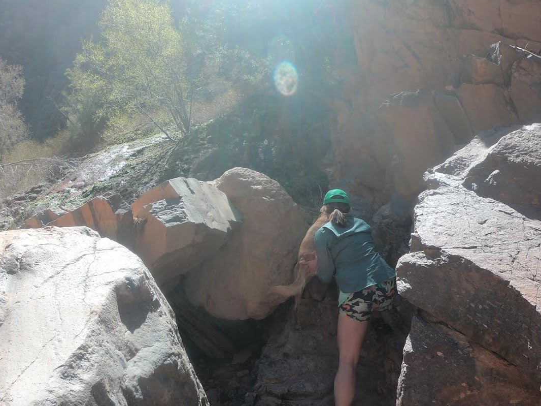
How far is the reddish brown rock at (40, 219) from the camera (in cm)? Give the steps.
Endpoints: (22, 228), (60, 209)
Physical span ≈ 33.4 cm
Span in pixels = √((60 - 22)² + (228 - 209)²) = 42 px
Focal length ≈ 560 px
Depth = focal length · physical span / span in pixels = 560 · 33.4 / 42 = 445.3 cm
